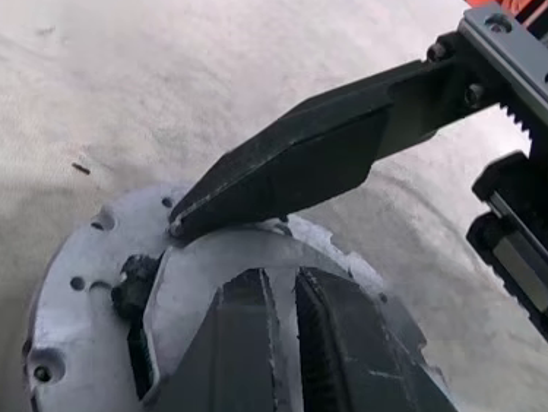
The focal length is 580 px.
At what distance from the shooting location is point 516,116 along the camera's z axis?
0.432 feet

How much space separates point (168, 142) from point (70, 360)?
0.110 m

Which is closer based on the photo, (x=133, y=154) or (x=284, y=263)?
(x=284, y=263)

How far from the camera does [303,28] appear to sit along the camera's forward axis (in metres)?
0.303

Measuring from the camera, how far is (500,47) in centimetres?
13.2

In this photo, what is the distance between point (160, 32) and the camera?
0.231 metres

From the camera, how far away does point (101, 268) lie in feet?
0.372

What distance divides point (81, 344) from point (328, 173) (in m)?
0.069

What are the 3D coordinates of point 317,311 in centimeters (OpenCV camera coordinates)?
(0.6, 1.6, 8.2)

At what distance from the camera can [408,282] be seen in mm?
223

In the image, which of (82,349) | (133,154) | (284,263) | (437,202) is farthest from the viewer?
(437,202)

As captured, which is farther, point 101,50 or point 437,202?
point 437,202

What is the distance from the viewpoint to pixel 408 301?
217mm

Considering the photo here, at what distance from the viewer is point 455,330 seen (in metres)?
0.222

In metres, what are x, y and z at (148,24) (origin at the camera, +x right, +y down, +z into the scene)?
(-0.052, -0.074, 0.231)

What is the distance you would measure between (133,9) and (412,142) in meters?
0.140

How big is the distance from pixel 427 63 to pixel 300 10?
0.188m

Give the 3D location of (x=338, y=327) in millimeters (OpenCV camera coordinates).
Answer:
(8, 16, 76)

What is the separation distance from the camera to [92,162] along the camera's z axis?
172 millimetres

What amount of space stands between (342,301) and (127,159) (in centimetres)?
11.6

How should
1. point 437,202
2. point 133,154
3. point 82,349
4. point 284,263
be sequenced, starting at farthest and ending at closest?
point 437,202, point 133,154, point 284,263, point 82,349

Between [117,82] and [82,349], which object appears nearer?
[82,349]
